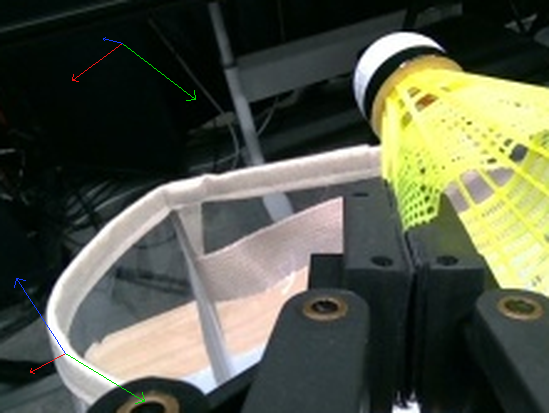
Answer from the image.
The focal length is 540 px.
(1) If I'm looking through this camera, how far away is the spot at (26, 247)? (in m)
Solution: 1.58 meters
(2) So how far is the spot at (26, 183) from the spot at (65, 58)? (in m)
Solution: 0.48 meters
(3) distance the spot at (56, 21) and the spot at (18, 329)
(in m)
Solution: 0.90 meters
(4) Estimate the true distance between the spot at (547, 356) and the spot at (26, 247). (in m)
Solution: 1.68 meters
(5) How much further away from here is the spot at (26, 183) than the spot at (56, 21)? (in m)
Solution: 0.93 meters
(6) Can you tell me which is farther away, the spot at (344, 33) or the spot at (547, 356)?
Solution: The spot at (344, 33)
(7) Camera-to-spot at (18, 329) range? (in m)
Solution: 1.52 meters
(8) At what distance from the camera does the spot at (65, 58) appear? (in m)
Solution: 1.61 meters
